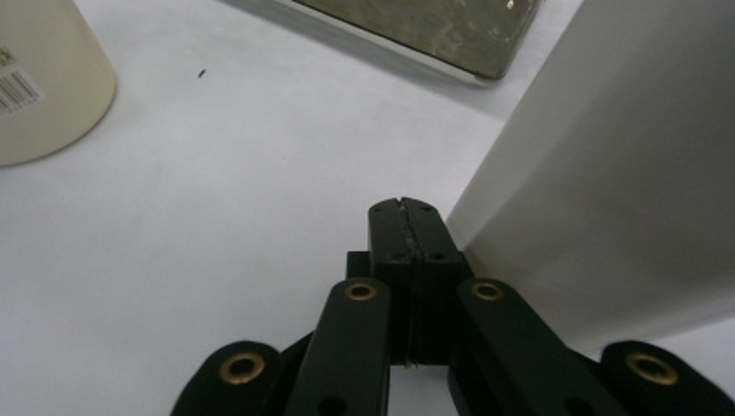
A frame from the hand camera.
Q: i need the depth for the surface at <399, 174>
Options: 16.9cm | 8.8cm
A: 16.9cm
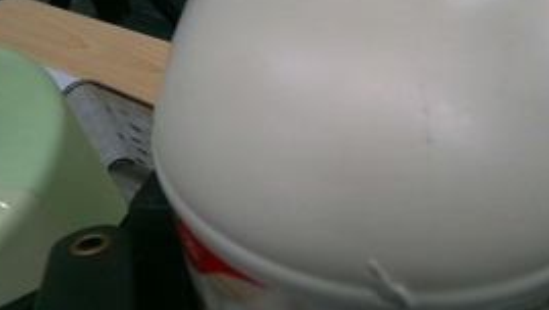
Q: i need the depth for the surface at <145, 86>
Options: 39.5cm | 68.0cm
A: 39.5cm
